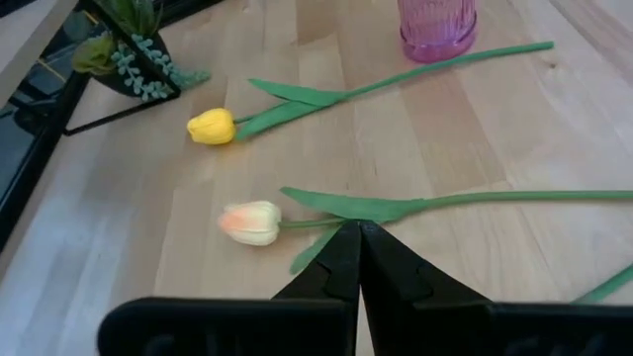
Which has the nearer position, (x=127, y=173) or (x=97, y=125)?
(x=127, y=173)

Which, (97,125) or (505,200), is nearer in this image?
(505,200)

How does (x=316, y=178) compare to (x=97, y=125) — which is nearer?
(x=316, y=178)

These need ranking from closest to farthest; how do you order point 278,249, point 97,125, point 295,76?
1. point 278,249
2. point 295,76
3. point 97,125

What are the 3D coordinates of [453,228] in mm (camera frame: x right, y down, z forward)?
(87, 31, 207)

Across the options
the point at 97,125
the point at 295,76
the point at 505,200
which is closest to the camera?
the point at 505,200

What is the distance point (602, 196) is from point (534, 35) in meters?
0.154

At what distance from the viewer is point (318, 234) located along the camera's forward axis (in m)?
0.239

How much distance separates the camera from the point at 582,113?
217 millimetres

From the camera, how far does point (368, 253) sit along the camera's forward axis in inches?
3.32

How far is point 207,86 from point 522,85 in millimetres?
342

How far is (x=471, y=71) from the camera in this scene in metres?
0.269

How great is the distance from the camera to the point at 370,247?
0.275 ft

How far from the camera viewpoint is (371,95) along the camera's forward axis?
0.295m

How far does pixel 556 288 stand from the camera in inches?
6.76

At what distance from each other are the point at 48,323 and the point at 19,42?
0.243 m

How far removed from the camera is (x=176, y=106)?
40.4 centimetres

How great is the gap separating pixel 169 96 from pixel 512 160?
394 mm

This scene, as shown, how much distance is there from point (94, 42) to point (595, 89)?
512mm

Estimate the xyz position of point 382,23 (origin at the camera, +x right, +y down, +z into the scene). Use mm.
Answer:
(68, -172, 346)

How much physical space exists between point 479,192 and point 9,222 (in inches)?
20.57

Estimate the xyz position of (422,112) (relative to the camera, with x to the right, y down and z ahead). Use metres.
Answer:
(0.086, -0.057, 0.265)

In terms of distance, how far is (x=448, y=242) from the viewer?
0.204 metres
